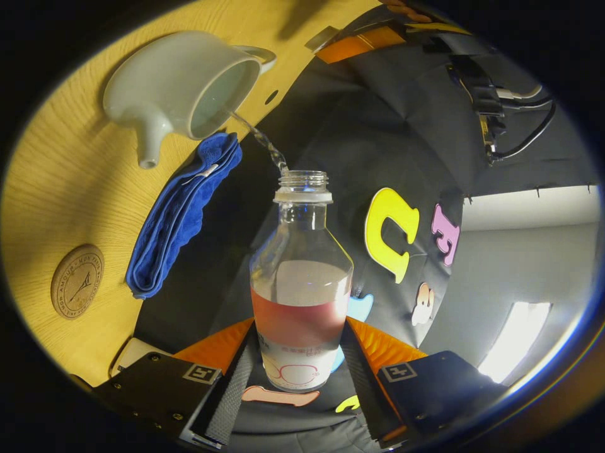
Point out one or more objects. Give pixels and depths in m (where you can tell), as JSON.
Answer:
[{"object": "coaster", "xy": [77, 282]}, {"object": "thin water stream", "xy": [263, 141]}, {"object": "folded blue towel", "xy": [181, 217], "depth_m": 0.251}, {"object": "clear water bottle", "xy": [300, 282]}, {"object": "teapot", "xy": [184, 85]}]

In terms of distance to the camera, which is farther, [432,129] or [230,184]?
[432,129]

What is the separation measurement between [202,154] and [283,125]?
305 mm

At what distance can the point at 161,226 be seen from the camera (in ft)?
0.763

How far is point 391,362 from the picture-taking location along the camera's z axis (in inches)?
2.74

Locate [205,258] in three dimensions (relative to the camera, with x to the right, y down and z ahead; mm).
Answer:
(-229, 86, 435)

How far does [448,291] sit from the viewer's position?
1.239 meters

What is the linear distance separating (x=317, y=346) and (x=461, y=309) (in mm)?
1659

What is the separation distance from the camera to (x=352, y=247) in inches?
24.28

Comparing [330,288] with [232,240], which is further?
[232,240]

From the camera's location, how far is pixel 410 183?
71.7 cm

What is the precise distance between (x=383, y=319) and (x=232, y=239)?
66.0 cm

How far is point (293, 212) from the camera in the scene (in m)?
0.098

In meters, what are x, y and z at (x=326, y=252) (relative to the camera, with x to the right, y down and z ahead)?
(0.012, 0.014, 0.097)

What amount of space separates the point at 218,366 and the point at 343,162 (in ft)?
2.027

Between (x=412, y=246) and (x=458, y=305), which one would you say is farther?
(x=458, y=305)

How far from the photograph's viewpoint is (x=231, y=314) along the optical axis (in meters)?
0.437

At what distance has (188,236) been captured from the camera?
34.4 centimetres
